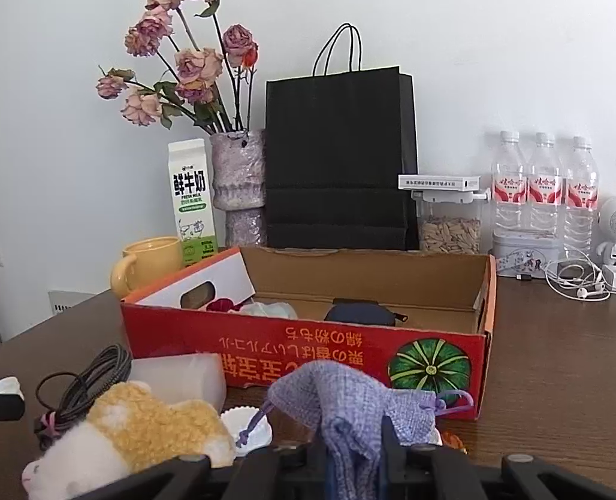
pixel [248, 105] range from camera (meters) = 0.873
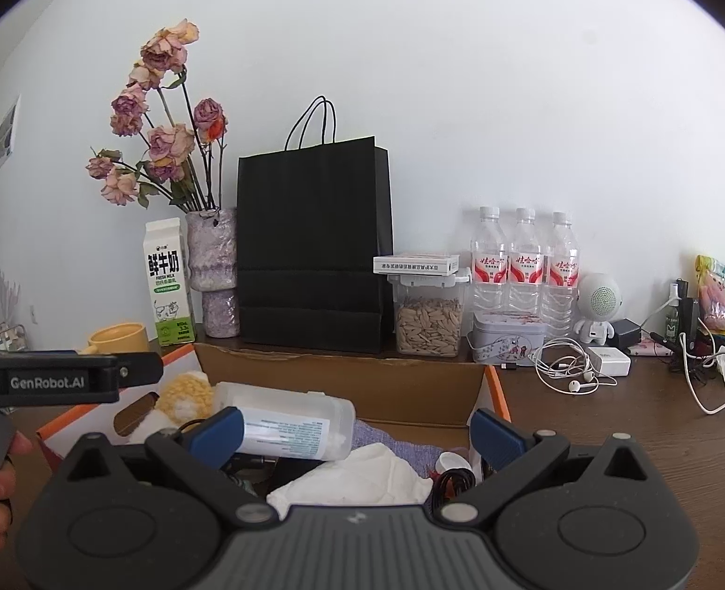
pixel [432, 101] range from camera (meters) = 0.543
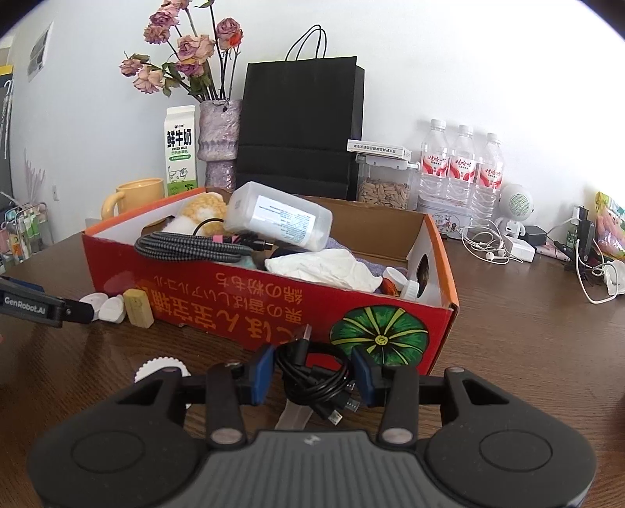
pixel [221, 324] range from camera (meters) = 0.202
